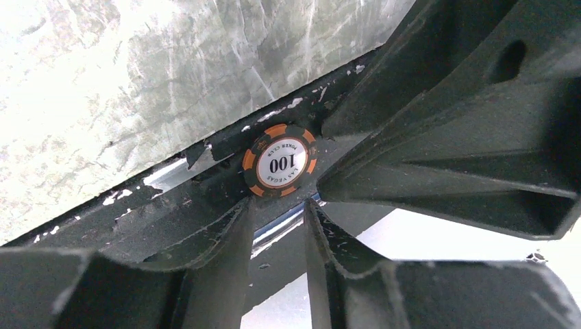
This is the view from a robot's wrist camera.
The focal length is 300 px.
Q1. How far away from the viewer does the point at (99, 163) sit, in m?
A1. It's 0.109 m away.

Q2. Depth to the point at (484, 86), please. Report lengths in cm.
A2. Roughly 6.7 cm.

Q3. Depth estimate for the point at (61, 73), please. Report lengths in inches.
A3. 3.6 in or so.

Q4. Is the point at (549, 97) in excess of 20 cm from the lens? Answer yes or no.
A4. No

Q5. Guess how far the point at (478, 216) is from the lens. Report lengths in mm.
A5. That's 101 mm.

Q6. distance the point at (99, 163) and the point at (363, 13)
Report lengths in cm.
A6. It comes to 12.5 cm.

